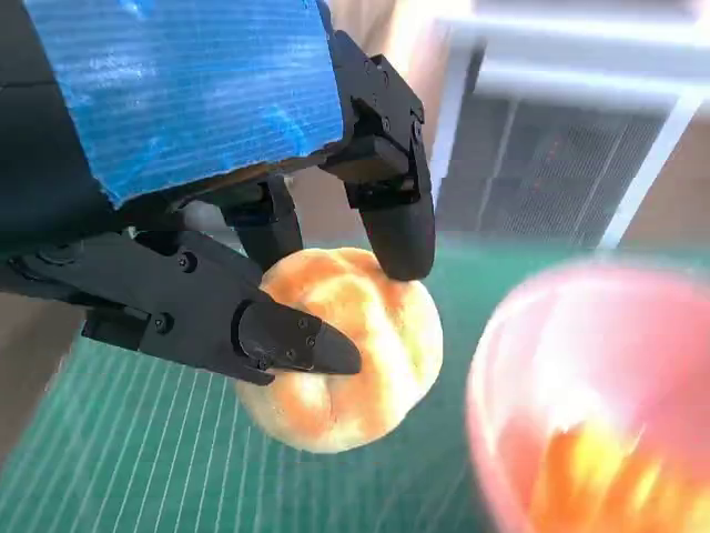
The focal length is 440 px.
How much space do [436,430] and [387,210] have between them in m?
0.164

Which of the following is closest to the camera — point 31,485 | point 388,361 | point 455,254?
point 388,361

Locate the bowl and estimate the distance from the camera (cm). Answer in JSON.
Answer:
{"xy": [599, 389], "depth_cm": 23.5}

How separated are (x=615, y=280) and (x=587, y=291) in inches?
0.69

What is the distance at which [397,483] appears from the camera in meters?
0.228

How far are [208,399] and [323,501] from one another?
91 mm

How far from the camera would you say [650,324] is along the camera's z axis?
234 millimetres

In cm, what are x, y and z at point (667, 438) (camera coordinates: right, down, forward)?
(16.6, 8.9, 22.8)

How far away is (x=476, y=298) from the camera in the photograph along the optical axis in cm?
34.0

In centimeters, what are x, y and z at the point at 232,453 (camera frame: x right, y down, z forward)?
(-6.5, 9.9, 23.4)

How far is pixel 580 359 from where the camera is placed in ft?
0.765

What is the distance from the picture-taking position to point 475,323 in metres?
0.319

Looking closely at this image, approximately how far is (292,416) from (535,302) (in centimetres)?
13.6

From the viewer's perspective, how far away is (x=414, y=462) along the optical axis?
23.7 centimetres

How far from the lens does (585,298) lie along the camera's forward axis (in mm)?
229

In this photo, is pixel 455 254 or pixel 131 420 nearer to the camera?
pixel 131 420

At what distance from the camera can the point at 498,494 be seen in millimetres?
138

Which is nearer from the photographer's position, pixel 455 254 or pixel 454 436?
pixel 454 436
